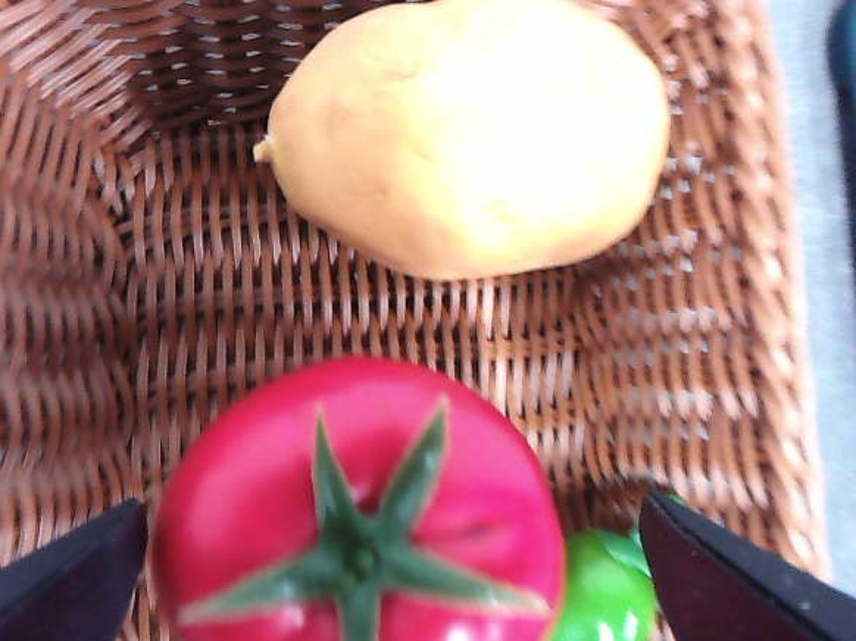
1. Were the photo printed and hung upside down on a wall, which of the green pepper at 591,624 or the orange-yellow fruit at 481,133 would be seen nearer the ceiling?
the green pepper
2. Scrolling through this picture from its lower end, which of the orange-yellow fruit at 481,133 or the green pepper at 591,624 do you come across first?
the green pepper
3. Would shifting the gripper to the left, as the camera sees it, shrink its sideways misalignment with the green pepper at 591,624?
no
